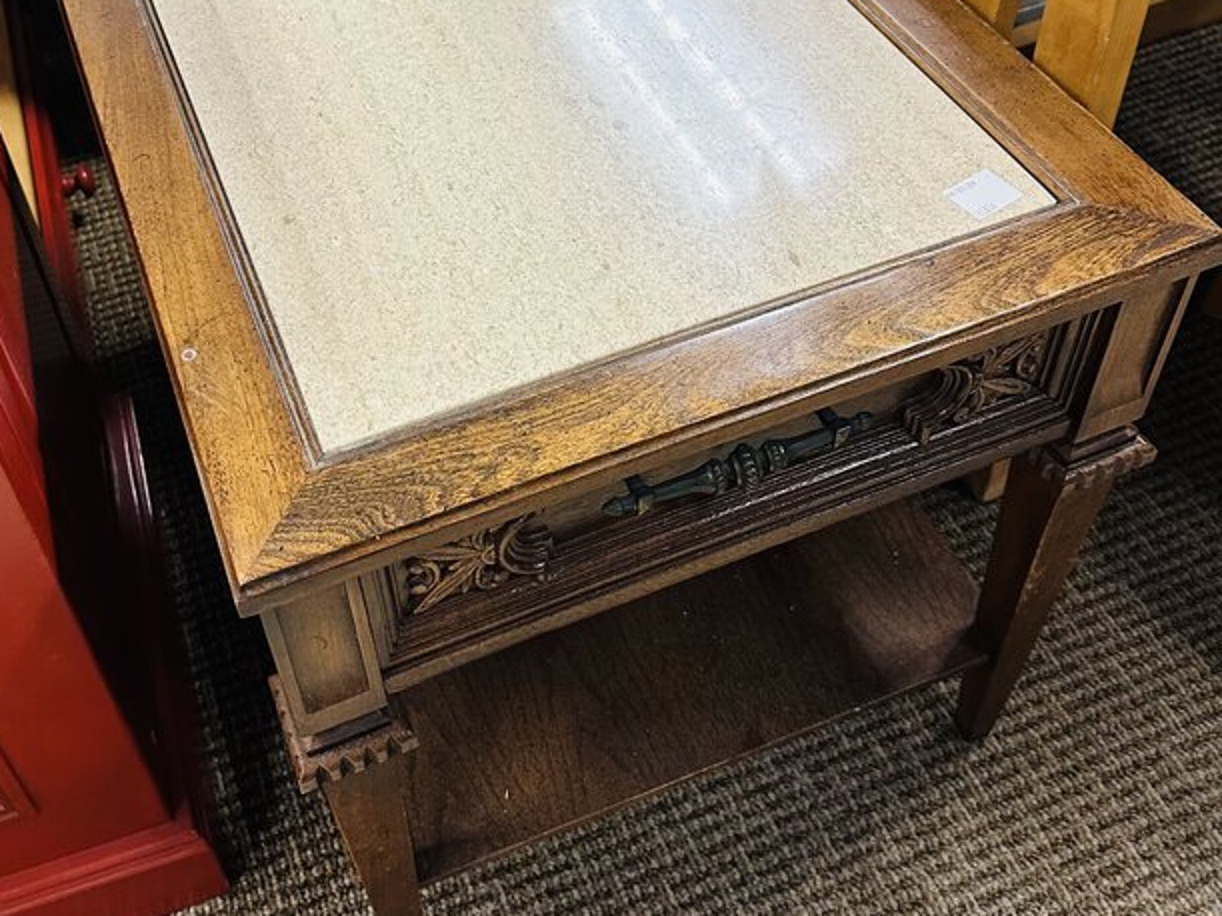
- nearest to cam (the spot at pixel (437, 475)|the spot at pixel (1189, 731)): The spot at pixel (437, 475)
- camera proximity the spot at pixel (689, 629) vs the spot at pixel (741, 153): The spot at pixel (741, 153)
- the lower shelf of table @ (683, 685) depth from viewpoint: 1.4 meters
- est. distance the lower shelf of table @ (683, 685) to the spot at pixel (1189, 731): 0.4 meters
